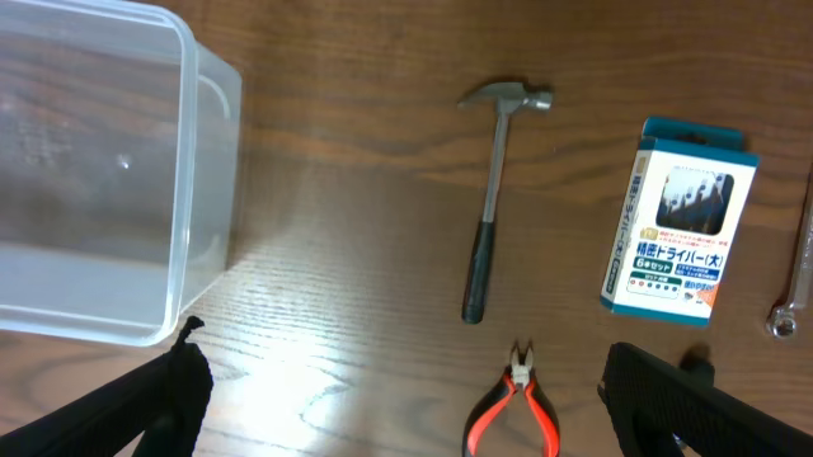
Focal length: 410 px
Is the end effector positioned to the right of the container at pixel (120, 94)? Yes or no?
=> Yes.
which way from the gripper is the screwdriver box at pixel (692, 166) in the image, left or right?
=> Right.
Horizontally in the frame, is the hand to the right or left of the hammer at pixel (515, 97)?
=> Left.
